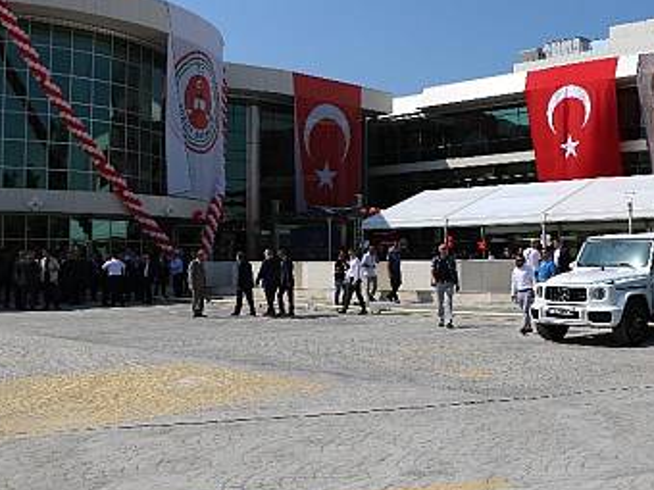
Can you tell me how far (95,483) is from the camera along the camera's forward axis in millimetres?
6443

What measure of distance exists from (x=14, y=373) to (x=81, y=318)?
11.2m

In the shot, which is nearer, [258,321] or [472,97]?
[258,321]

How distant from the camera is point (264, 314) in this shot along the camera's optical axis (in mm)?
23407

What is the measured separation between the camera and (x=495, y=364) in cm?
1276

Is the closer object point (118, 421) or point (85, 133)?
point (118, 421)

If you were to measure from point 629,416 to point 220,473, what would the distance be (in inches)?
158

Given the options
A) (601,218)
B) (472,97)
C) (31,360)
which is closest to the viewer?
(31,360)

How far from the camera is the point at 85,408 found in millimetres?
9553

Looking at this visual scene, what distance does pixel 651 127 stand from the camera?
40.9m

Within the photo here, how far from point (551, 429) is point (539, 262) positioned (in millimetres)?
11700

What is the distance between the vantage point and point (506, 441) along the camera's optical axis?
7525 millimetres

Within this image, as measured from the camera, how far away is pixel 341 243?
47529 mm

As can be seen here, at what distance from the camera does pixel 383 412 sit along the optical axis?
892 cm

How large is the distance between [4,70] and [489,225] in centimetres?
1896

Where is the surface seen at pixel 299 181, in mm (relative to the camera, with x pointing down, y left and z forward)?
(-3426, 1484, 50670)

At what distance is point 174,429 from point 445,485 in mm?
3016

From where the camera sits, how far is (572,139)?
44.1 m

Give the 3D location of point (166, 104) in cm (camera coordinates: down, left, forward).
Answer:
(-592, 673, 3992)

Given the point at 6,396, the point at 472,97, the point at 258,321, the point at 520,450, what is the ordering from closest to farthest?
1. the point at 520,450
2. the point at 6,396
3. the point at 258,321
4. the point at 472,97

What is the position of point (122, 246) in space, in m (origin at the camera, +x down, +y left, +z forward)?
(0.06, 8.20, 38.60)

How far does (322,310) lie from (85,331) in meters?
7.19

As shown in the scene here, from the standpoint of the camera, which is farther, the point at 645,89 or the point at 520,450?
the point at 645,89
